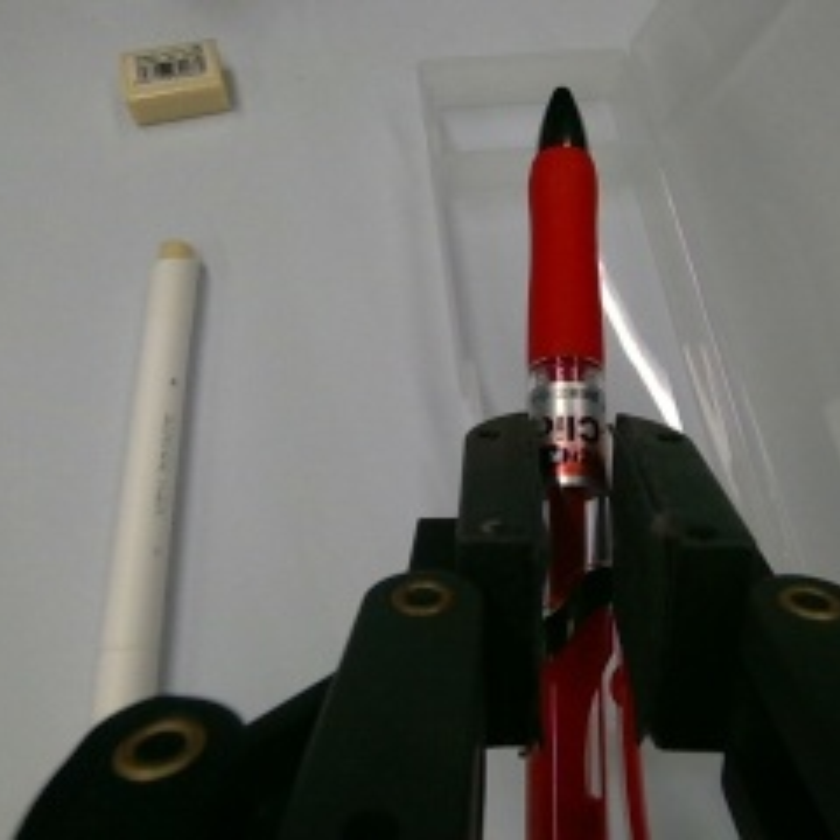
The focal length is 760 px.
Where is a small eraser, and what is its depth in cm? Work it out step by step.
Pixel: (173, 85)
Endpoints: (124, 90), (221, 74)
Apparent size = √((221 - 124)² + (90 - 74)²) = 98 px
True size ≈ 3.2 cm
Depth = focal length · true size / apparent size = 760 · 3.2 / 98 = 24.8 cm
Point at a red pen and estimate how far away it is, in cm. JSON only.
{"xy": [586, 806], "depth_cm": 8.4}
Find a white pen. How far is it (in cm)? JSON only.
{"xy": [127, 673], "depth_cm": 17.5}
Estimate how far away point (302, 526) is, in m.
0.202
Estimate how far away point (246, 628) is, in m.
0.191
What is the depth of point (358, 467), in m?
0.210
